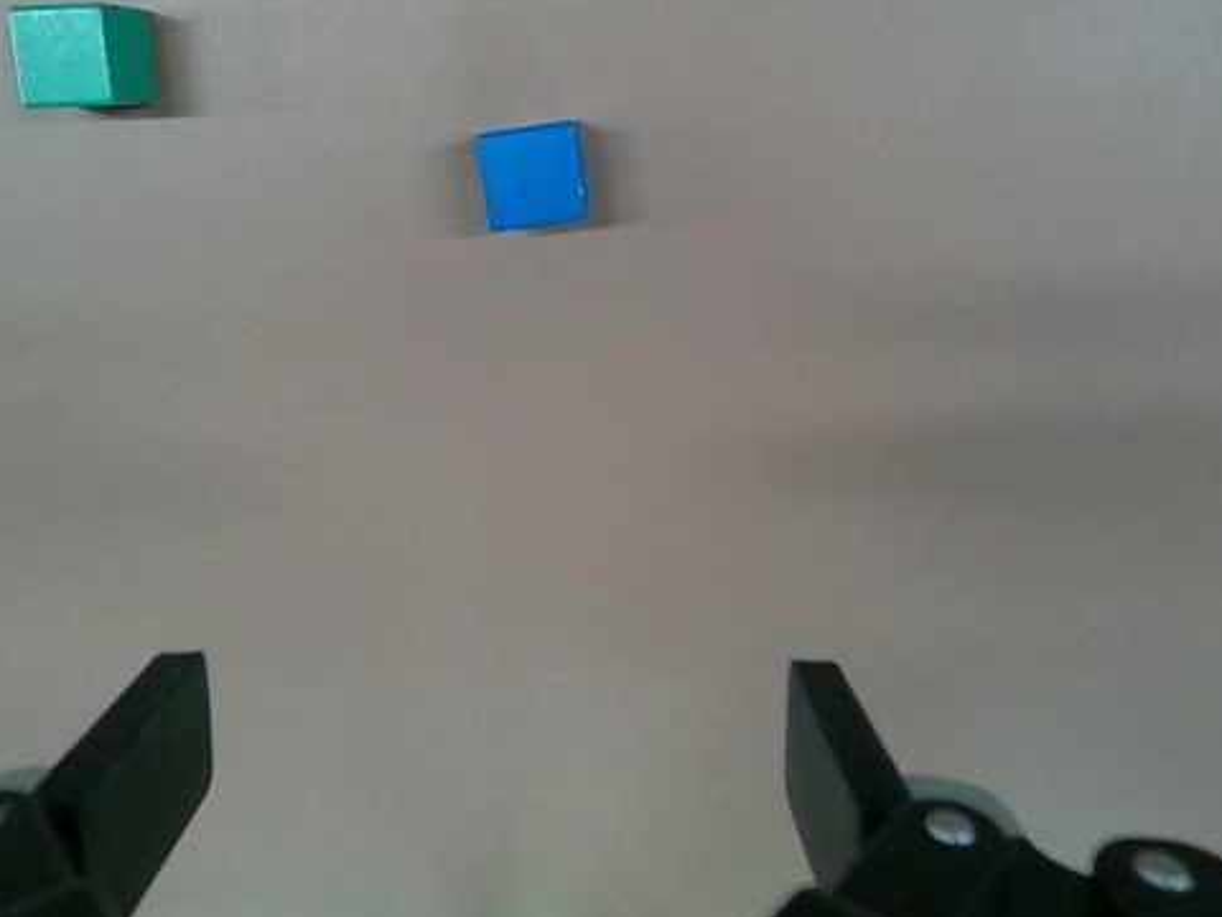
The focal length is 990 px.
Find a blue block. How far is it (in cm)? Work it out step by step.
Pixel: (530, 166)
Endpoints: (484, 183), (584, 169)
Span in pixels = √((584 − 484)² + (183 − 169)²) = 101 px
Real span ≈ 5.2 cm
Depth = focal length × real span ÷ span in pixels = 990 × 5.2 ÷ 101 = 51.0 cm
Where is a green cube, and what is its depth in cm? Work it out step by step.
Pixel: (85, 54)
Endpoints: (81, 6), (84, 105)
Span in pixels = √((84 − 81)² + (105 − 6)²) = 99 px
Real span ≈ 4.8 cm
Depth = focal length × real span ÷ span in pixels = 990 × 4.8 ÷ 99 = 48.0 cm
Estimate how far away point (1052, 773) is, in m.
0.61
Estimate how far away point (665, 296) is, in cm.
55.7
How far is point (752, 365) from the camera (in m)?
0.56
